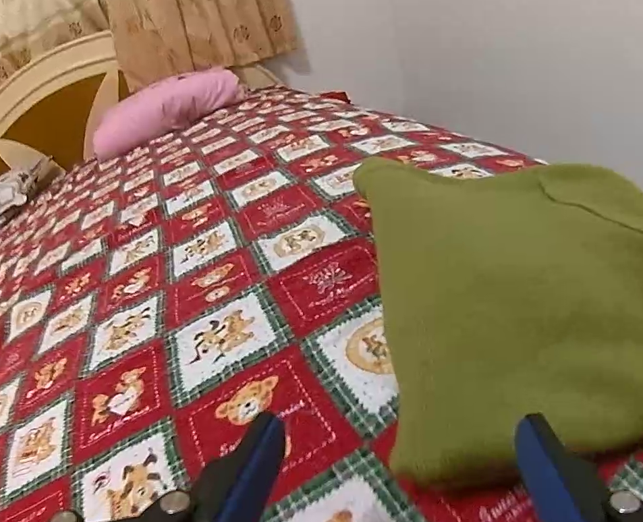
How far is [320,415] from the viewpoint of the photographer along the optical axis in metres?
0.219

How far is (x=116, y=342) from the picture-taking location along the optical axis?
34.5 centimetres

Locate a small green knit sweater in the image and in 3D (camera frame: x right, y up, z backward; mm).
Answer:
[544,313], at (101, -22, -170)

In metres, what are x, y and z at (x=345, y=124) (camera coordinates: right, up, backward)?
(0.038, 0.263, -0.771)

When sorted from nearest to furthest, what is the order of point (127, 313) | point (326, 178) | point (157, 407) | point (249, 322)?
point (157, 407), point (249, 322), point (127, 313), point (326, 178)

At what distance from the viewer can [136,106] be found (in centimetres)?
127.9

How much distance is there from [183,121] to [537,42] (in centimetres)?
121.7

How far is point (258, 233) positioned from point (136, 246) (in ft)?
0.669

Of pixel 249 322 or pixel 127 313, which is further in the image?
pixel 127 313

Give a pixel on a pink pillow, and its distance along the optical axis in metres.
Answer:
(173, 107), 1.256 metres

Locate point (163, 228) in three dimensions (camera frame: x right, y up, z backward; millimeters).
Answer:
(-220, 50, -550)

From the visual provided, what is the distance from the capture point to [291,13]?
5.738ft

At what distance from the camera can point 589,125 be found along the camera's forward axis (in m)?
1.120

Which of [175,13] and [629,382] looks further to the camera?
[175,13]

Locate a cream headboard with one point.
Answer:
[24,124]

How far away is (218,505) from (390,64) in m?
2.294

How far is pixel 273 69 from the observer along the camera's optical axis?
186.8 cm

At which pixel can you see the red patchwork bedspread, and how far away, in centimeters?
[139,340], 33.6 centimeters

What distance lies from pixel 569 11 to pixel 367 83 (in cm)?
120.6

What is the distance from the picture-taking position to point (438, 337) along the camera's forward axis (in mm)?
175

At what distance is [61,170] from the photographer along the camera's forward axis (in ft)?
5.235
